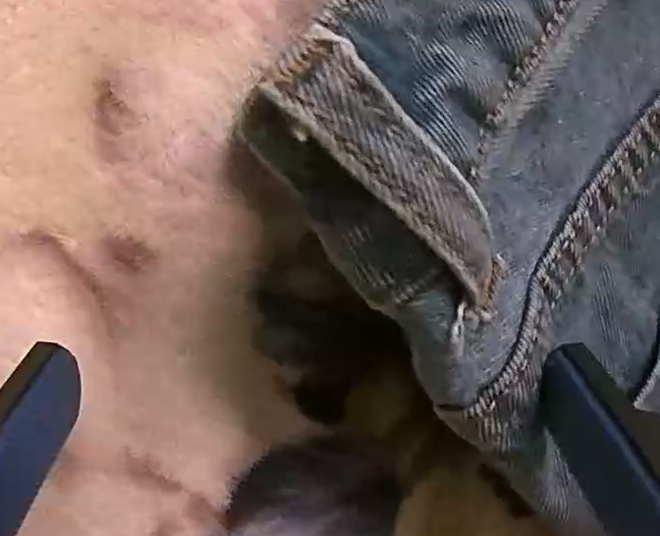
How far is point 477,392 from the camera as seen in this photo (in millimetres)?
120

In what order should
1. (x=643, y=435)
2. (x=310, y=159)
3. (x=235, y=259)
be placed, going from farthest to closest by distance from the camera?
(x=235, y=259) → (x=310, y=159) → (x=643, y=435)

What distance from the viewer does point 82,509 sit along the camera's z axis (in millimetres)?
139

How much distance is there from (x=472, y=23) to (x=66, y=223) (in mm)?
101

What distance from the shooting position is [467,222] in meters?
0.115

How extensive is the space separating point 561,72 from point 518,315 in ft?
0.184

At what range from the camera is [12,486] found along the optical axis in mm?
84

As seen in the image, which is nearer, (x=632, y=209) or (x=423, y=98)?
(x=423, y=98)

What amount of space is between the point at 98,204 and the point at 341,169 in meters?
0.060

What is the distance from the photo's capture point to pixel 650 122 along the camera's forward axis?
0.140m

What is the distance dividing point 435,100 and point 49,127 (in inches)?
3.47

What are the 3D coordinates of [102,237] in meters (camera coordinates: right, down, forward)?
(-0.052, -0.006, 0.133)

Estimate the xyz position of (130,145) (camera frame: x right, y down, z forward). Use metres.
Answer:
(-0.046, -0.027, 0.133)

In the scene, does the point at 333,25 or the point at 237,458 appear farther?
the point at 237,458

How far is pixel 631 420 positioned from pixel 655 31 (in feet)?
0.342

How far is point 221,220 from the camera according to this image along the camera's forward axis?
13.8cm

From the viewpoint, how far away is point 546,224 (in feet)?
0.424

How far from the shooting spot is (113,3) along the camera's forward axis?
0.429 feet

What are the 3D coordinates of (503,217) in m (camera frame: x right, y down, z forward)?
(0.036, -0.010, 0.123)

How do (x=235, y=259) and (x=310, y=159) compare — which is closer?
(x=310, y=159)

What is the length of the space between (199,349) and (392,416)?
53 millimetres

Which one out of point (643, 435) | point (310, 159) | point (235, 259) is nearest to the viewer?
point (643, 435)

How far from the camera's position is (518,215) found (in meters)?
0.125
